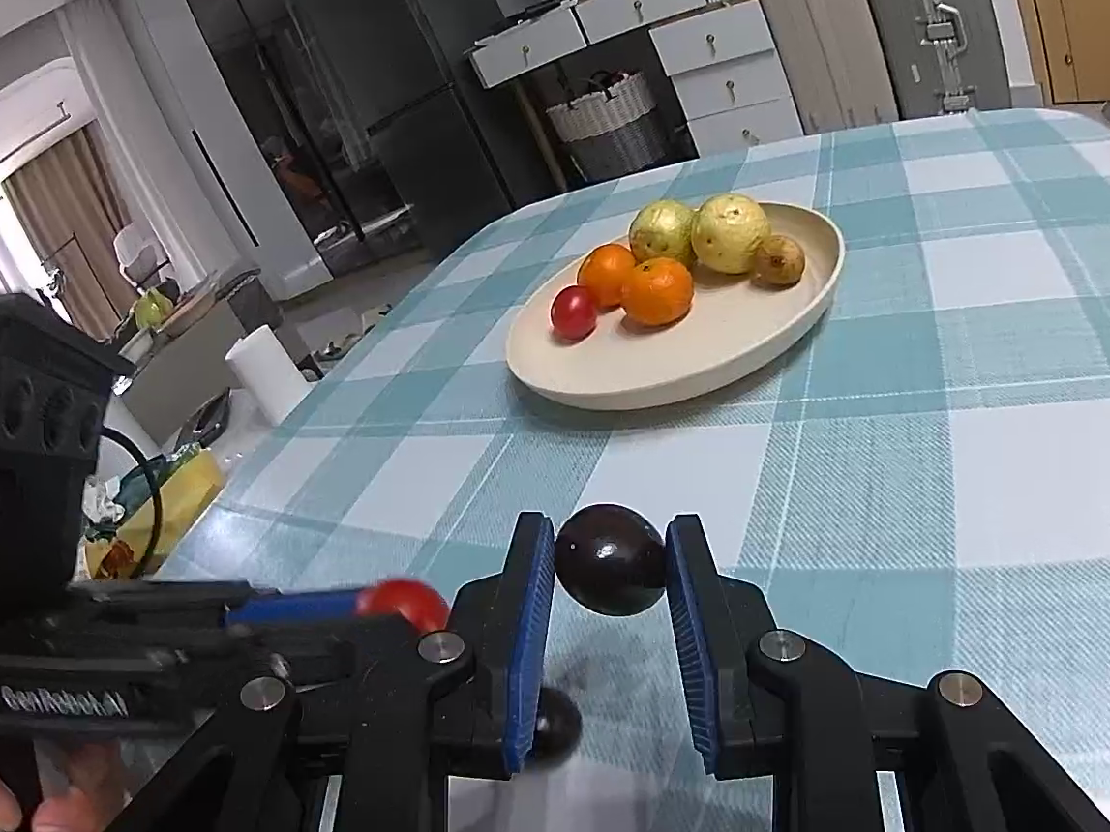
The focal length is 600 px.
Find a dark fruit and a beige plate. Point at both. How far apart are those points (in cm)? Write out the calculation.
Dark fruit: pixel (608, 548), depth ≈ 12.3 cm
Beige plate: pixel (736, 325), depth ≈ 34.1 cm
Difference across the image ≈ 10.4 cm
Depth difference = 34.1 - 12.3 = 21.8 cm
Straight-line distance = √(difference across the image² + depth difference²) = √(10.4² + 21.8²) = 24.2 cm
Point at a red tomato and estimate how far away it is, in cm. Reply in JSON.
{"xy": [576, 316], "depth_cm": 38.7}
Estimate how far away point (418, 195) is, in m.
2.519
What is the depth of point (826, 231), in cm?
34.4
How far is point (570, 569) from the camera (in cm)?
12.4
